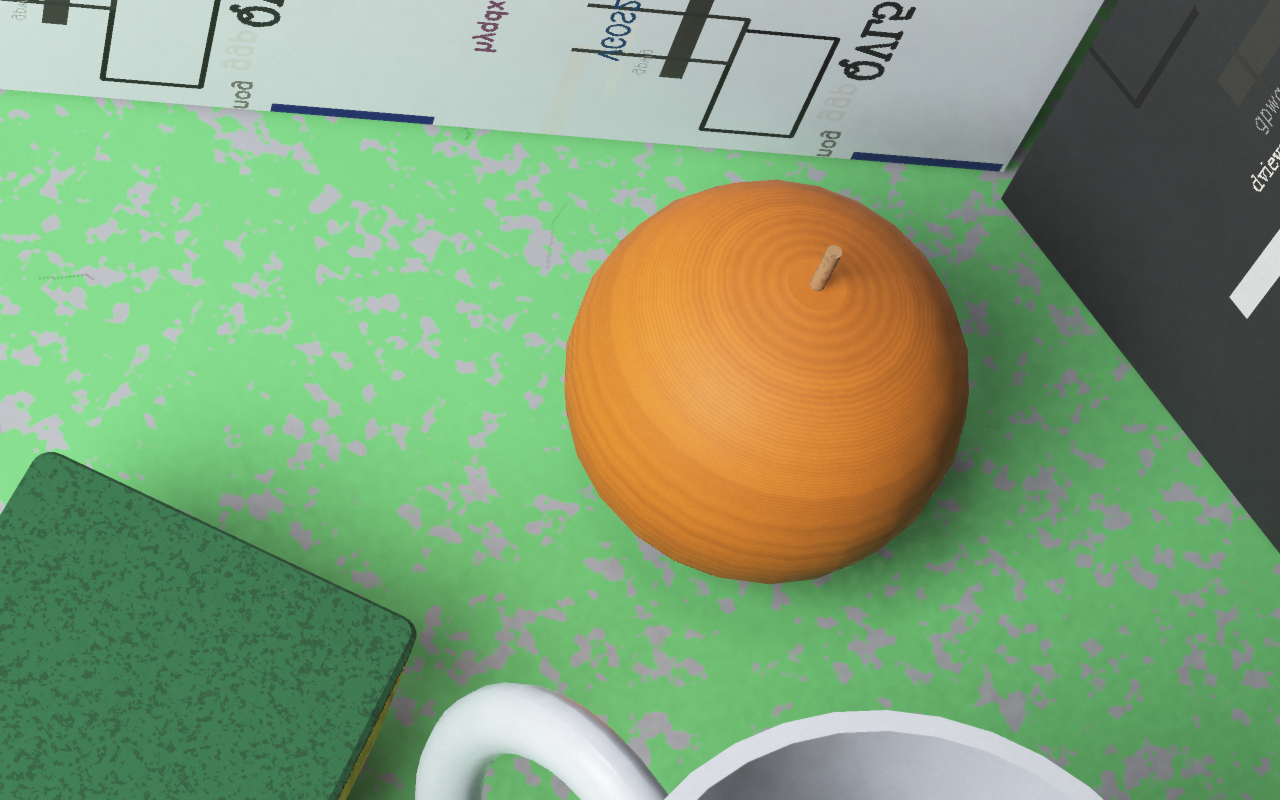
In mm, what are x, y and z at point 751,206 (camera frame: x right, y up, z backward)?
(18, 32, -529)

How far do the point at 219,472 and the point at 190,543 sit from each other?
0.053 metres

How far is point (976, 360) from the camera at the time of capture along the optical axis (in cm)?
59.7

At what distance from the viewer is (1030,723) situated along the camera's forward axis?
0.561 m

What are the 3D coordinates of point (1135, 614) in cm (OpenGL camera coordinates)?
(9.0, -3.9, -57.7)

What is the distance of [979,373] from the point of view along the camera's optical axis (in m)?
0.596

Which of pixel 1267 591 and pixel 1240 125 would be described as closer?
pixel 1240 125

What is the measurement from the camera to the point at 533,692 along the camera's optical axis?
0.437 m

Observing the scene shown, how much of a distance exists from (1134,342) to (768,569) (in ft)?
0.350

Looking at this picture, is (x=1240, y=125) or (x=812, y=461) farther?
(x=1240, y=125)

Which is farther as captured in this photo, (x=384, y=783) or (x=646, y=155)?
(x=646, y=155)

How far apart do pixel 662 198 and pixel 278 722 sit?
155mm

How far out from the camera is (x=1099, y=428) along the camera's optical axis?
59.6cm

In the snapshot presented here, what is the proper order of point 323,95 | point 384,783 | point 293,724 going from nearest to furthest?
point 293,724
point 384,783
point 323,95

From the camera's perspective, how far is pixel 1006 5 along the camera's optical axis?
0.572 m

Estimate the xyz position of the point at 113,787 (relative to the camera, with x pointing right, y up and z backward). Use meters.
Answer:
(-0.078, -0.058, -0.474)

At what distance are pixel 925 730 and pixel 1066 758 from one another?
0.142 meters

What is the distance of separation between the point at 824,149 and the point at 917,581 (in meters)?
0.090

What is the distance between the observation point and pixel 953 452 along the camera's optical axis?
538 mm

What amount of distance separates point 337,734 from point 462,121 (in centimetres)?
14.9

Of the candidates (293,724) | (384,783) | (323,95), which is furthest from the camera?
(323,95)

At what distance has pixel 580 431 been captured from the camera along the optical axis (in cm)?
53.4

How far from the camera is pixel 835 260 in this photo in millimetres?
510
